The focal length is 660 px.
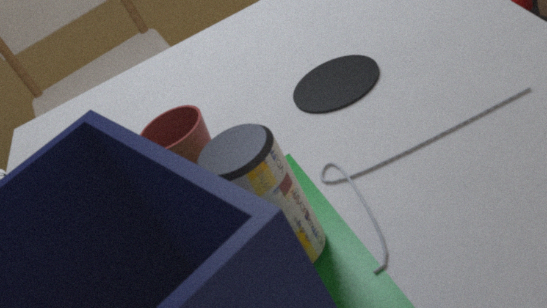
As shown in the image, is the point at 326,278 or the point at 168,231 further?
the point at 326,278

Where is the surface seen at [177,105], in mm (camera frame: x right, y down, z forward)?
(-126, -64, 866)

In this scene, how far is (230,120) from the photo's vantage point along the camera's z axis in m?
0.783

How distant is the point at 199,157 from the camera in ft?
1.683

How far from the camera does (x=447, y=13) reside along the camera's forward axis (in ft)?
2.509

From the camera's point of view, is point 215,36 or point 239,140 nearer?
point 239,140

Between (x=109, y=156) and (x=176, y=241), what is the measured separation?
7.9cm

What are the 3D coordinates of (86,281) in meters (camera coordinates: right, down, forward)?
(-0.125, 0.086, 0.442)

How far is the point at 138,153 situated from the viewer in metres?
0.357

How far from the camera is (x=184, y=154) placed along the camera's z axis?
64.6 cm

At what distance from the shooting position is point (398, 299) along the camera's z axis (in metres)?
0.489

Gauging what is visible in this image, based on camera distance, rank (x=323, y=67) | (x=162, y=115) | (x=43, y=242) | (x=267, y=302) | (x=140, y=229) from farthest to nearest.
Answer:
(x=323, y=67) → (x=162, y=115) → (x=140, y=229) → (x=43, y=242) → (x=267, y=302)

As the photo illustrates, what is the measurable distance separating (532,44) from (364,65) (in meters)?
0.179

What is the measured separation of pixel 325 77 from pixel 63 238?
0.414 m

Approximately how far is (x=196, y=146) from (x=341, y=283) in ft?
0.703

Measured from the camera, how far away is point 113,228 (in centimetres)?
44.4

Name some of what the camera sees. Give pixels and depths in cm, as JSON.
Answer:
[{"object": "coaster", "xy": [336, 84], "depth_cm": 74.0}]

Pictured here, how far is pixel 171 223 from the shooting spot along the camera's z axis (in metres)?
0.431
